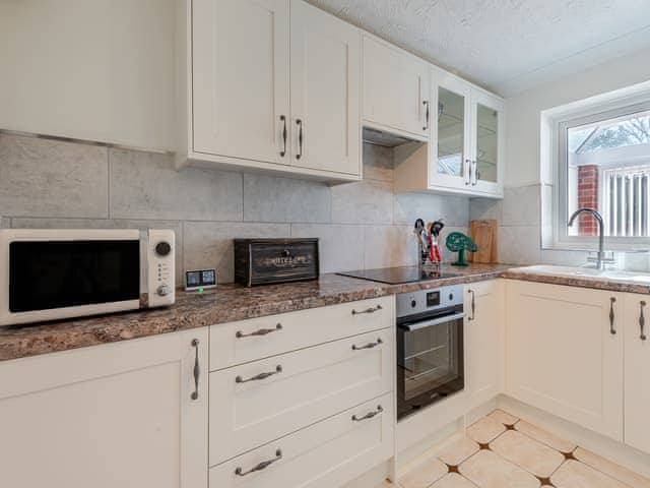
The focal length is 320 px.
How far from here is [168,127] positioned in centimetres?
143

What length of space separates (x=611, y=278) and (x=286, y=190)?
70.0 inches

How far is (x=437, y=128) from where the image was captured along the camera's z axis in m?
2.04

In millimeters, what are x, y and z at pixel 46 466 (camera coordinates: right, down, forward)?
(-703, 559, 799)

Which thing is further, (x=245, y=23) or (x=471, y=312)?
(x=471, y=312)

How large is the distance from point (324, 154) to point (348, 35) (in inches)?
25.1

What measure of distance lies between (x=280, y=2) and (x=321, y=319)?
1387 millimetres

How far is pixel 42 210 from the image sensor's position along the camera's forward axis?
1.21 m

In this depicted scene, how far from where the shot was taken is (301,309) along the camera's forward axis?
1.19 metres

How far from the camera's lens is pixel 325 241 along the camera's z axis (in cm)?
192

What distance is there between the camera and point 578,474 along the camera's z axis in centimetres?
150

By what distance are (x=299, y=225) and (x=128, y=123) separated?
3.04 feet

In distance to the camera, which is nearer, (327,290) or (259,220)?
(327,290)

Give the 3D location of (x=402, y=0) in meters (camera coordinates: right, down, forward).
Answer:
(0.38, -1.20, 1.56)

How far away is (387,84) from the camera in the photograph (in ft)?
5.83

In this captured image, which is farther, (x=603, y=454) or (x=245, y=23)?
(x=603, y=454)

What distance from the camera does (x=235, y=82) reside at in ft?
4.30

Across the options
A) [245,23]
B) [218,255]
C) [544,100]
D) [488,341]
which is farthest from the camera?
[544,100]

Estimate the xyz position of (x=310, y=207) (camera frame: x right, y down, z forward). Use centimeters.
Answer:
(-9, -21, 186)

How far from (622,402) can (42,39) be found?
2.94 m

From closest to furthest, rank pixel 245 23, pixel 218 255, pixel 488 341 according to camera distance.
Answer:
pixel 245 23, pixel 218 255, pixel 488 341

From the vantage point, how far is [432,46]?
6.43ft

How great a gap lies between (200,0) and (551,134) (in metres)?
2.54
